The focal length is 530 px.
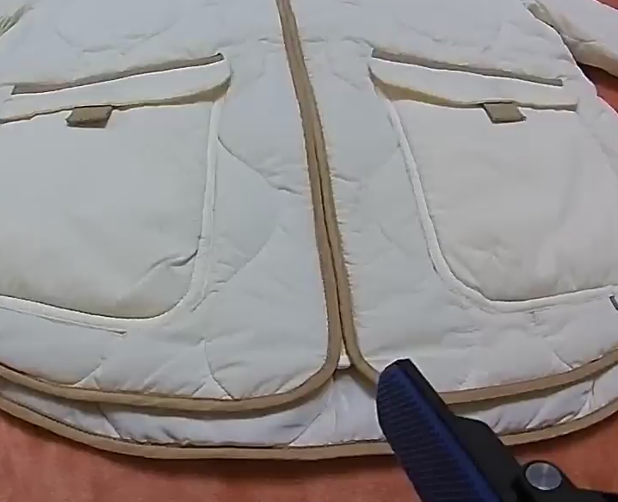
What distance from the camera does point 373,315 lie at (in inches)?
9.32

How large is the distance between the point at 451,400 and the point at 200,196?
160mm

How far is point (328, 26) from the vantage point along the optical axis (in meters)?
0.397

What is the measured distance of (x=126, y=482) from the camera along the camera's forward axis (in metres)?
0.200

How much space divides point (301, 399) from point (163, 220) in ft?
0.368

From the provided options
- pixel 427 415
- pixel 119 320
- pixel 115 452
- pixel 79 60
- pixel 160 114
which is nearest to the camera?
pixel 427 415

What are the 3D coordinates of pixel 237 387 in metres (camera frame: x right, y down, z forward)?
(-0.027, 0.055, 0.208)

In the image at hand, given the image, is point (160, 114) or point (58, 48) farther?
point (58, 48)

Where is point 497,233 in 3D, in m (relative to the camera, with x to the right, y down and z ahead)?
(0.101, -0.007, 0.270)

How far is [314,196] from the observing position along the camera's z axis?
0.923 ft

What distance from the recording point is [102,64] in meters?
0.349

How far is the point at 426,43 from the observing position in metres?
0.388

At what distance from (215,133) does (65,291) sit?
0.132 meters

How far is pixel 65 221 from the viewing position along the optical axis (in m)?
0.244

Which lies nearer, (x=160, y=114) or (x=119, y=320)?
(x=119, y=320)

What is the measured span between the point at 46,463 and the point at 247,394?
93 mm

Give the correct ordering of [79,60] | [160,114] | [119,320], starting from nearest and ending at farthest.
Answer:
[119,320] < [160,114] < [79,60]

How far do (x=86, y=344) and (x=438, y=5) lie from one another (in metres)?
0.397

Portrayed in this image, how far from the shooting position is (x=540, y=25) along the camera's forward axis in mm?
420

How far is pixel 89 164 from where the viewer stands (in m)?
0.273

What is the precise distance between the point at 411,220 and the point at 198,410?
144mm

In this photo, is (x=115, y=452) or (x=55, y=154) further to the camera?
(x=55, y=154)

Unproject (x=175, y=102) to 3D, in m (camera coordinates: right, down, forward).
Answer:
(-0.082, -0.094, 0.318)
